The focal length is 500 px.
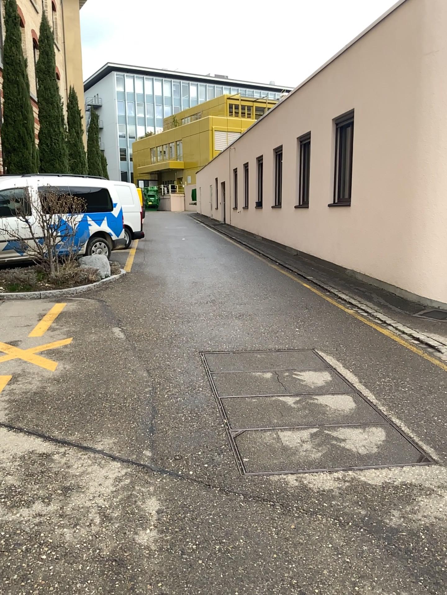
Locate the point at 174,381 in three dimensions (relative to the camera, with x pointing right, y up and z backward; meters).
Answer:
(-0.40, -0.76, -4.19)

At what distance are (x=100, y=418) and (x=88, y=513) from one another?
109 centimetres

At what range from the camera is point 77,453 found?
117 inches

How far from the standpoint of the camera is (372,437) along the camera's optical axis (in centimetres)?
329

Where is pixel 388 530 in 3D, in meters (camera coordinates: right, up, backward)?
(0.79, -1.14, -2.36)

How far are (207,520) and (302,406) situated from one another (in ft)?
5.06

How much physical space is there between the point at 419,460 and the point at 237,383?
1614 mm

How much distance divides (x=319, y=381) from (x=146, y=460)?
72.9 inches

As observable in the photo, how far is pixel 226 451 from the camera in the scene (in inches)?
121

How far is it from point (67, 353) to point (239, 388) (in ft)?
5.84

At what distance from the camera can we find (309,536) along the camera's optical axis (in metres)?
2.30

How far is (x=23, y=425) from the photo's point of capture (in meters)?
3.31

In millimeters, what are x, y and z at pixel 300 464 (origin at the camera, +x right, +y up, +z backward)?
(460, -1029, -2930)

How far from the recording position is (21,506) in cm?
244

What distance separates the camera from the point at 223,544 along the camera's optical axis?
87.5 inches

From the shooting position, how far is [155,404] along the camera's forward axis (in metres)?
3.72

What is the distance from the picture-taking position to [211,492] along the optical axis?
8.60 feet
